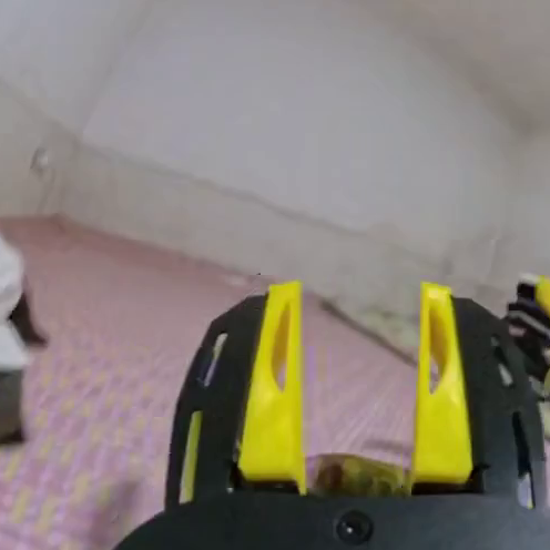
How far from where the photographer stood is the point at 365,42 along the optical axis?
225.2 cm

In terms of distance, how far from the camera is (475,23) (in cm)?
176.2

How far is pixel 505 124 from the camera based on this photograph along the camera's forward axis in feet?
8.392

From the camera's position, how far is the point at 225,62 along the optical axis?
2.162m

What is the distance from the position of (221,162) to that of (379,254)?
149.1 cm

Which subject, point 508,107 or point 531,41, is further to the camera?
point 508,107

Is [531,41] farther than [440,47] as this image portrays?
No

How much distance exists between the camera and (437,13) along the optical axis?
1.894 metres

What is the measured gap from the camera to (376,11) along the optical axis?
220.0cm

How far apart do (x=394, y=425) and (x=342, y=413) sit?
157mm

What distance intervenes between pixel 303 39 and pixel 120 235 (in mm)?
2094

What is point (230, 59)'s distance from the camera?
85.08 inches

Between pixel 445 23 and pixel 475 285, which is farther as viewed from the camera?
pixel 475 285

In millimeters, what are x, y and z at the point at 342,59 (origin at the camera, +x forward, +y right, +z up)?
(2259, 447, 1832)

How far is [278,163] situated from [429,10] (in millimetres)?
1919

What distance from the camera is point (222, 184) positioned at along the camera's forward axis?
7.618 ft

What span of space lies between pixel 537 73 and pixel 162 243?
11.743 feet

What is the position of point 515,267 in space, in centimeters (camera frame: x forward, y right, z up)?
(245.8, 234.6, 8.9)

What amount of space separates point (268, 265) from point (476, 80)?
9.229ft

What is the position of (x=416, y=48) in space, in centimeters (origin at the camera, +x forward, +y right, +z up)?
(230.0, 117.2, 219.4)

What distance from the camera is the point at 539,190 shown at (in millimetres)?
2310
